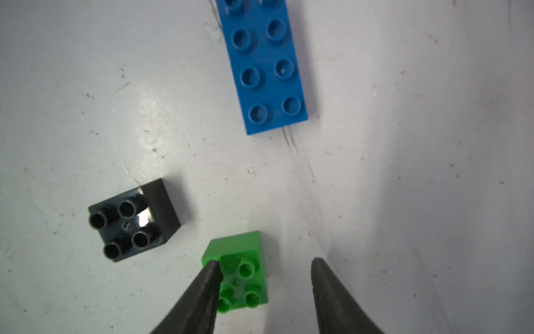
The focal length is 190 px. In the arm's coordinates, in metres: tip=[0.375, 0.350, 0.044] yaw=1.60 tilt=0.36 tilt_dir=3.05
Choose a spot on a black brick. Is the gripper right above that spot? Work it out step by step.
Black brick: at (132, 220)
Where the gripper would land: (264, 263)
Error right in the image ~ -0.069 m
Error up in the image ~ 0.021 m
Image right, in the arm's axes = (cos(yaw), sin(yaw)) = (cos(1.60), sin(1.60)) = (-0.029, 1.000)
Image up, in the arm's axes = (-sin(yaw), cos(yaw)) = (-1.000, -0.029)
Move = error right * image right + error up * image up = -0.069 * (-0.029, 1.000) + 0.021 * (-1.000, -0.029) = (-0.019, -0.070) m
New position = tip + move = (0.375, 0.350) + (-0.019, -0.070) = (0.356, 0.280) m
Length of the move = sqrt((-0.019)**2 + (-0.070)**2) = 0.073 m
Lined up (within 0.02 m)? 0.073 >= 0.02, so no
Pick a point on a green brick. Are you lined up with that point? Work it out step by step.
Green brick: at (237, 248)
Where the gripper would land: (264, 263)
Error right in the image ~ -0.015 m
Error up in the image ~ 0.005 m
Image right, in the arm's axes = (cos(yaw), sin(yaw)) = (cos(1.60), sin(1.60)) = (-0.029, 1.000)
Image up, in the arm's axes = (-sin(yaw), cos(yaw)) = (-1.000, -0.029)
Move = error right * image right + error up * image up = -0.015 * (-0.029, 1.000) + 0.005 * (-1.000, -0.029) = (-0.005, -0.015) m
New position = tip + move = (0.375, 0.350) + (-0.005, -0.015) = (0.370, 0.335) m
Length of the move = sqrt((-0.005)**2 + (-0.015)**2) = 0.016 m
Lined up (within 0.02 m)? 0.016 < 0.02, so yes
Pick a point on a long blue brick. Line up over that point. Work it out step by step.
Long blue brick: at (266, 66)
Where the gripper would land: (264, 263)
Error right in the image ~ 0.000 m
Error up in the image ~ 0.094 m
Image right, in the arm's axes = (cos(yaw), sin(yaw)) = (cos(1.60), sin(1.60)) = (-0.029, 1.000)
Image up, in the arm's axes = (-sin(yaw), cos(yaw)) = (-1.000, -0.029)
Move = error right * image right + error up * image up = 0.000 * (-0.029, 1.000) + 0.094 * (-1.000, -0.029) = (-0.094, -0.003) m
New position = tip + move = (0.375, 0.350) + (-0.094, -0.003) = (0.281, 0.347) m
Length of the move = sqrt((-0.094)**2 + (-0.003)**2) = 0.094 m
Already lined up (within 0.02 m)? 0.094 >= 0.02, so no
